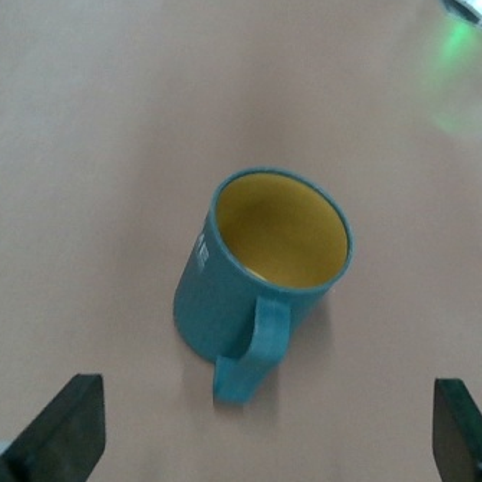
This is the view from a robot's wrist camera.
fingertips to the cup at (274,246) - 171mm
